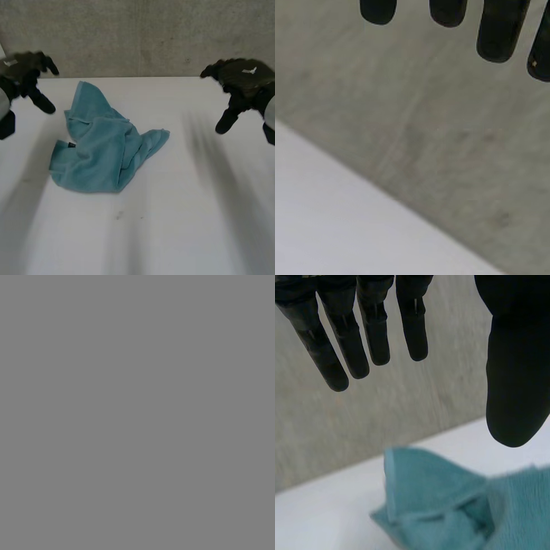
Of the spot at x=358, y=58 and the spot at x=313, y=191, the more distant from the viewpoint is the spot at x=358, y=58.
By my estimate, the spot at x=465, y=155 is 69.0 centimeters from the camera.
The real-world distance between the spot at x=462, y=273 and the spot at x=483, y=185 is approximately 13.8 centimeters.
